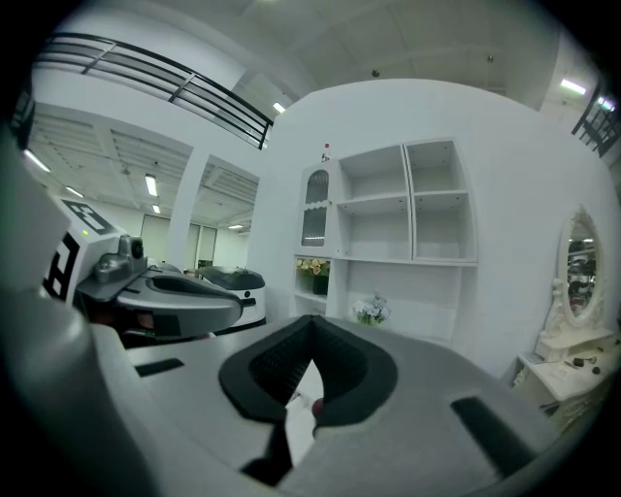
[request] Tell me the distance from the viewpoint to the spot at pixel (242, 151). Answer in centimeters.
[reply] Around 172.7 centimeters.
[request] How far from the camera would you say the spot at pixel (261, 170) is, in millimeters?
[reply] It's 1991 millimeters away.
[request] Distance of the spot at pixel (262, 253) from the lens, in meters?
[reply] It's roughly 1.650 meters from the lens.
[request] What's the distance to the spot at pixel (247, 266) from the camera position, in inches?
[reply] Approximately 72.1 inches.
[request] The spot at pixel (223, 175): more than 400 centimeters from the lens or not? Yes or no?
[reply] No
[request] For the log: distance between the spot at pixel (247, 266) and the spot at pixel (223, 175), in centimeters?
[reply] I get 161.5 centimeters.
